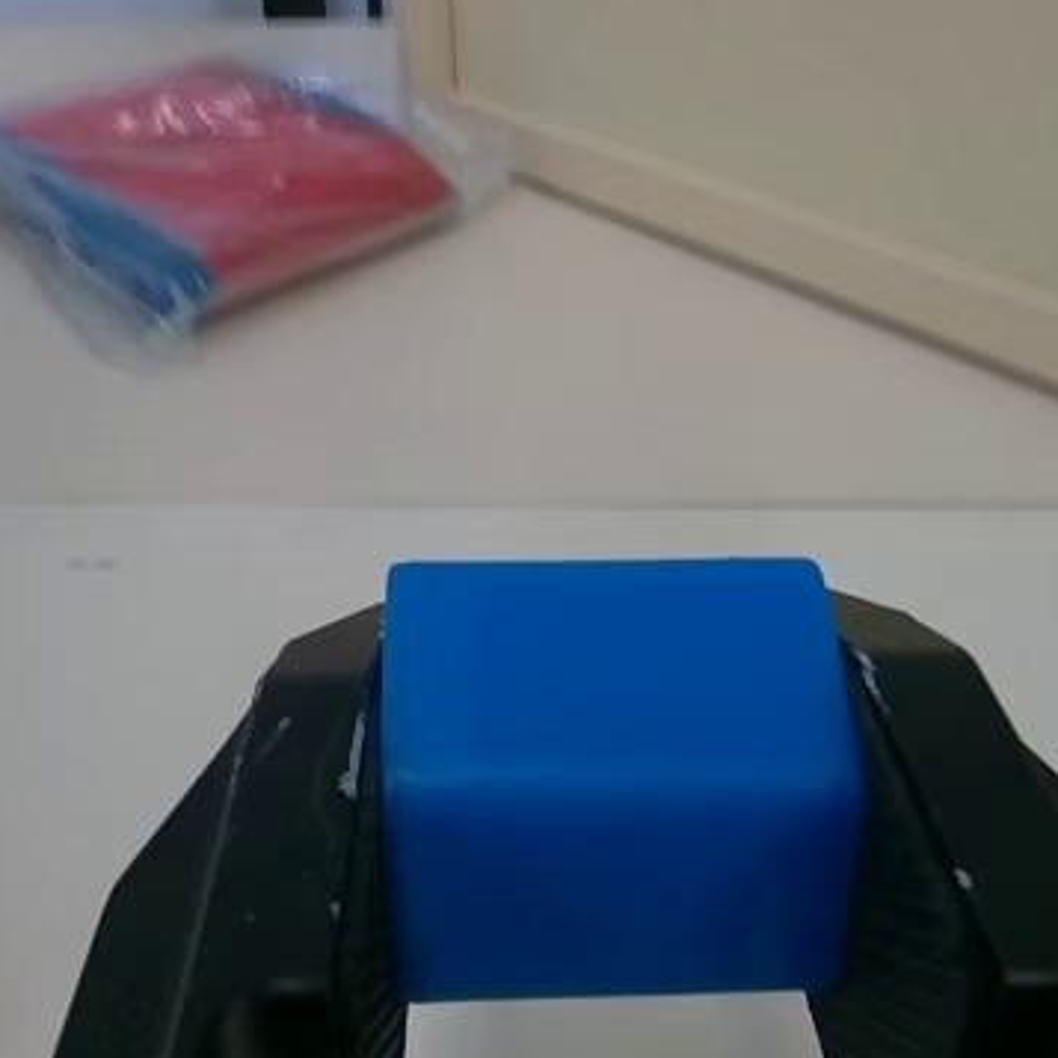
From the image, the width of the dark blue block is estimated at 3 centimetres.
